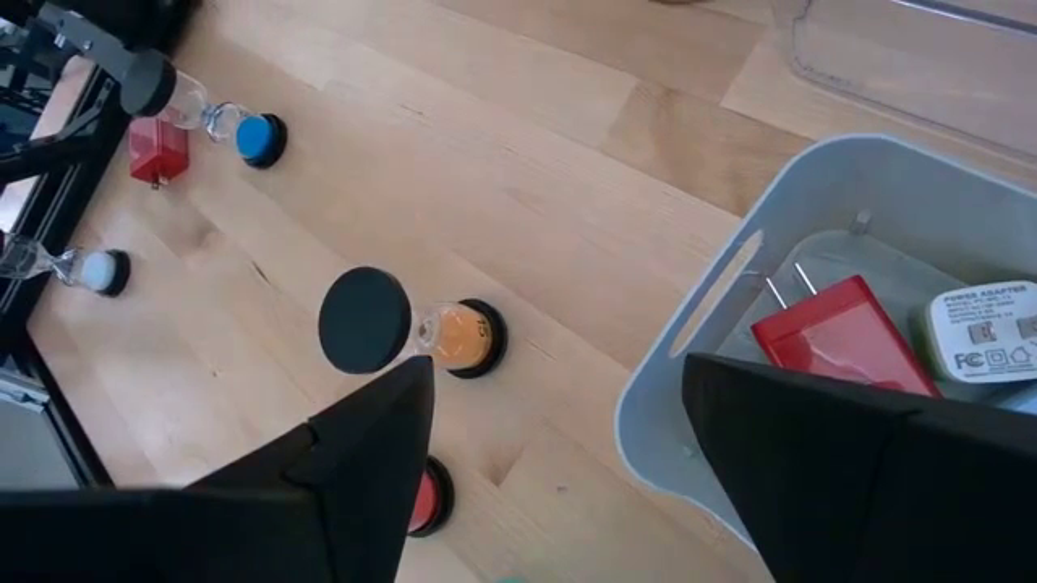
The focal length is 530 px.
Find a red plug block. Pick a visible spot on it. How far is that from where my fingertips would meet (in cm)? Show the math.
Where the fingertips would meet: pixel (567, 380), depth ≈ 10.9 cm
Red plug block: pixel (159, 161), depth ≈ 46.4 cm
Ahead = object depth - fingertip depth = 46.4 - 10.9 = 35.5 cm
Right of the fingertips ≈ -33.0 cm
Down from the fingertips ≈ -13.4 cm
Straight-line distance = √(ahead² + right² + down²) = √(35.5² + (-33.0)² + (-13.4)²) = 50.3 cm
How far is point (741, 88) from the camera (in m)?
0.268
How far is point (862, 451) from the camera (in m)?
0.062
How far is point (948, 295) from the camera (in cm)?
18.1
